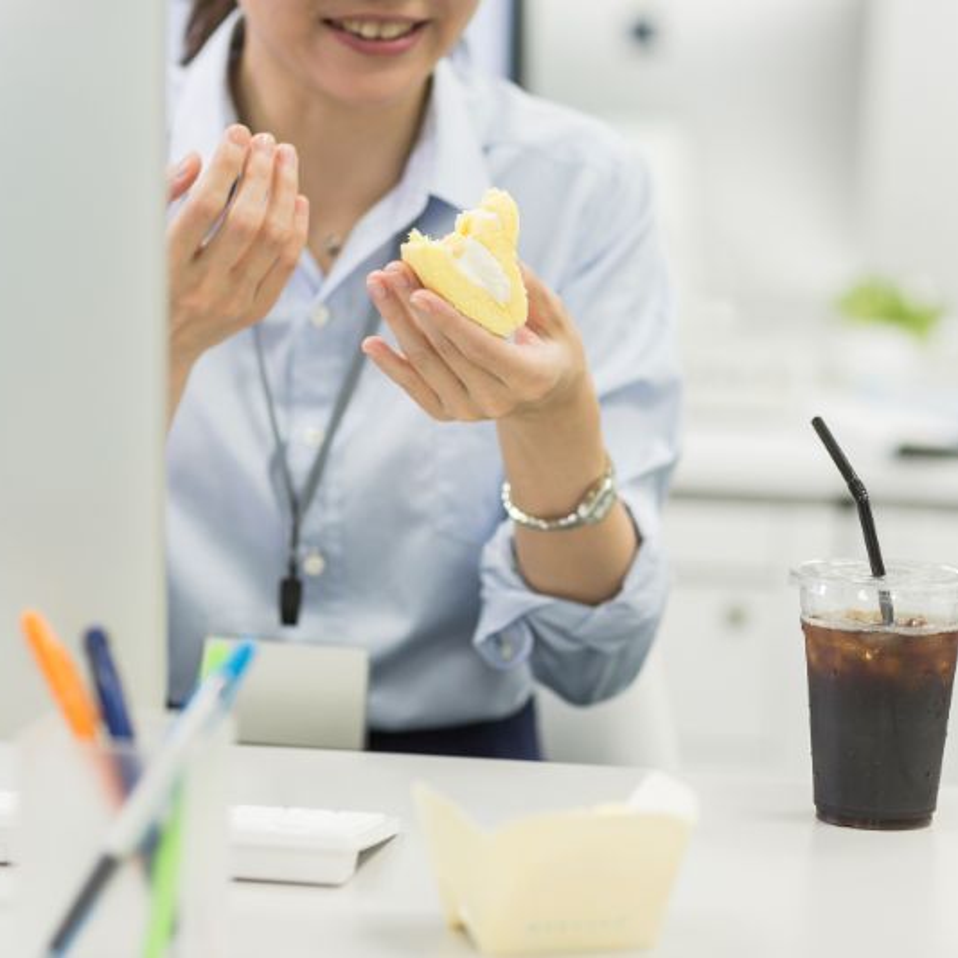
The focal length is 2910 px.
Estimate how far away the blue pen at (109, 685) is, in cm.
117.1
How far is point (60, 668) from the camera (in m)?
1.178
